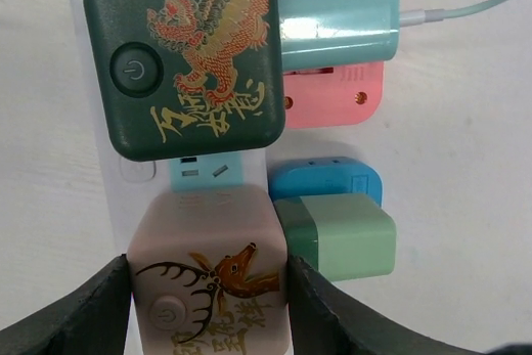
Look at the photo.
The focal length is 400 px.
Prompt: If I tell someone to run a cable straight from the camera to one object, which needs more cable, the socket or the teal charger seen at (337,24)?
Options: the teal charger | the socket
Response: the socket

Prompt: From the camera's view, is it untrue that the dark green cube seen at (182,49) is not to the right of the mint charger seen at (337,235)?
Options: yes | no
Response: no

Prompt: Would swinging the camera right bring the dark green cube seen at (182,49) closer to the middle of the image?
Options: no | yes
Response: no

Prompt: If the photo were rotated 180 degrees, which side of the socket would the mint charger seen at (337,235) be on, left or right?
Options: left | right
Response: left

Prompt: If the gripper moves left in the camera's view, relative to the socket is it heading toward it or away from it?
Options: away from it | toward it
Response: toward it

Prompt: If a scanner moves across this frame left to right, which of the teal charger seen at (337,24) or the plug gets scanned earlier?
Options: the plug | the teal charger
Response: the plug

